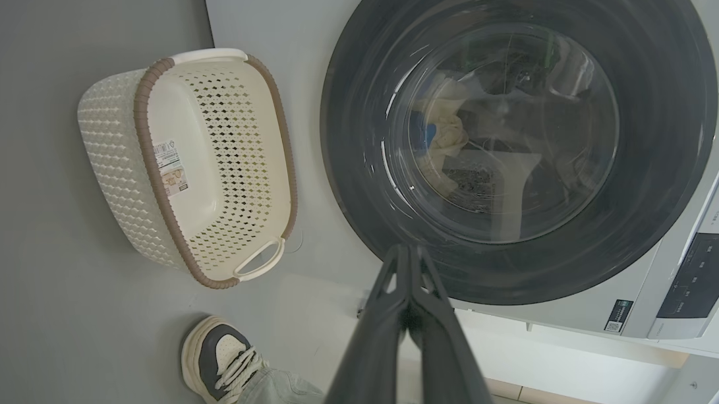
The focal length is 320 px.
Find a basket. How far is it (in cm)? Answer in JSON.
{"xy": [182, 123], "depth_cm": 50.2}
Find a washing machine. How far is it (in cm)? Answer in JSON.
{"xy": [551, 124], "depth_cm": 43.7}
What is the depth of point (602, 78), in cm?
38.9
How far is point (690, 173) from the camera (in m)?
0.373
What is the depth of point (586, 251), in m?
0.435
